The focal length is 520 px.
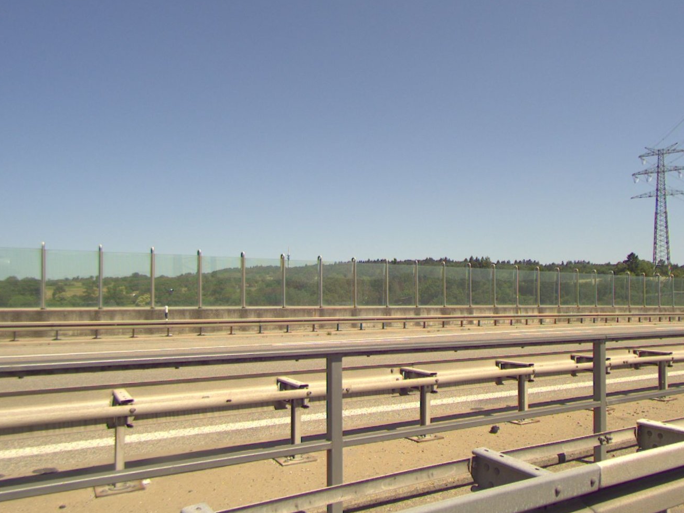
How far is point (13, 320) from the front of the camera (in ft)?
40.4

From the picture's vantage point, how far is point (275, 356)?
12.9 meters

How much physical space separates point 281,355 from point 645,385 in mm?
8240

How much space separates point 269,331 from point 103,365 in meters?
11.5

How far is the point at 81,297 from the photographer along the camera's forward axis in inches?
817

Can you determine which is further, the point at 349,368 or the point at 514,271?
the point at 514,271

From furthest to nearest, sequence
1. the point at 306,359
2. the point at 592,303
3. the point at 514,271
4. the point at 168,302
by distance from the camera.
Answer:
the point at 592,303 > the point at 514,271 > the point at 168,302 > the point at 306,359

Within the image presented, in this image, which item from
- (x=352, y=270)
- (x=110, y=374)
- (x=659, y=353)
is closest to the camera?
(x=659, y=353)

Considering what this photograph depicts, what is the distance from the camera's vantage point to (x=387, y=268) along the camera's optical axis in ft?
92.0

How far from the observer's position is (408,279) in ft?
94.9

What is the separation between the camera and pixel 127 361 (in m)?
11.8

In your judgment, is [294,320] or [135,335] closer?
[135,335]

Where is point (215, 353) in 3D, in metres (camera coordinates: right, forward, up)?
(-3.33, 13.55, -2.47)

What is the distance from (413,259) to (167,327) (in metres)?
13.7

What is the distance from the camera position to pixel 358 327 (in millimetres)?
24812

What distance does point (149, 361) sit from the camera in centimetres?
1190

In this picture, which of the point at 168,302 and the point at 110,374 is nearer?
the point at 110,374

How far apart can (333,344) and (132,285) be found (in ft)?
33.4

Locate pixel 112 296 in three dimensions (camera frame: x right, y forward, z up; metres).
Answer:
(-9.44, 21.37, -1.58)

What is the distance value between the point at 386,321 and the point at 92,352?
16434mm

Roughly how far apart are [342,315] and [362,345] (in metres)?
9.29

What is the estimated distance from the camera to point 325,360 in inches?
472

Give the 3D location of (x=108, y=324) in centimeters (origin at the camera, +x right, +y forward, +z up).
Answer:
(-898, 1993, -253)
